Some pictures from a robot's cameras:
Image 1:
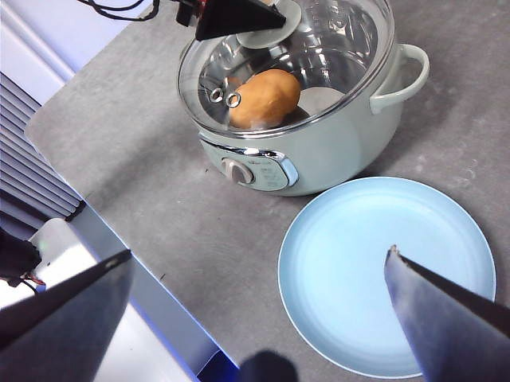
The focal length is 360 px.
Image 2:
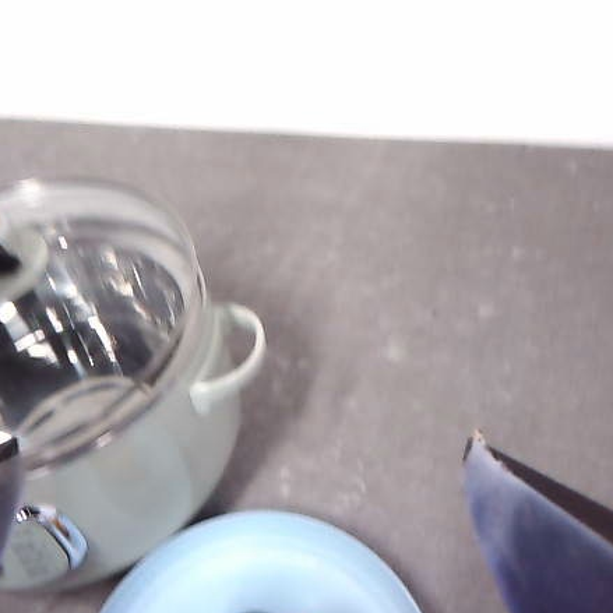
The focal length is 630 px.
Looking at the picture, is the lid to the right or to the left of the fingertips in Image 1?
Right.

